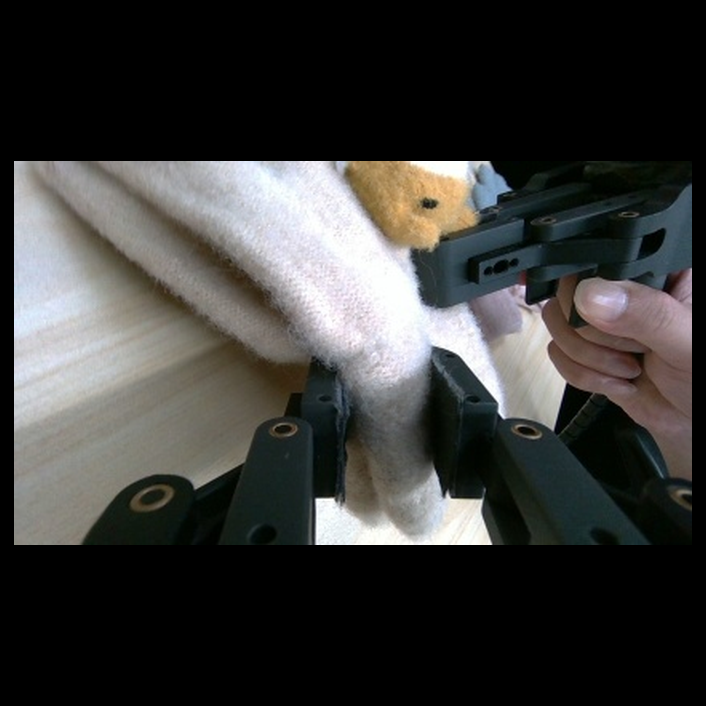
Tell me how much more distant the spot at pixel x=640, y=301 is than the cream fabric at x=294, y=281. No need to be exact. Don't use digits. Two inches
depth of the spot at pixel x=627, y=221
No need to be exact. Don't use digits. Four inches
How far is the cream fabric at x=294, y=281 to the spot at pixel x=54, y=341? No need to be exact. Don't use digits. Three inches
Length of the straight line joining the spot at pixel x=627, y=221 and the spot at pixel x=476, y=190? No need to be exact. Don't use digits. Ten inches
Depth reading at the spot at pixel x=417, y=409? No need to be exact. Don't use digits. Three inches
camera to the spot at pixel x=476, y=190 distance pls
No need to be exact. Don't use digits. Thirteen inches
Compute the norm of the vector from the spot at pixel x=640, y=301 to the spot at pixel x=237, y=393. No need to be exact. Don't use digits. Six inches
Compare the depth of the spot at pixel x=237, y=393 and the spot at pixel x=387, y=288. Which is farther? The spot at pixel x=237, y=393
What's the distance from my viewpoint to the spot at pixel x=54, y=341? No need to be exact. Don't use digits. Four inches
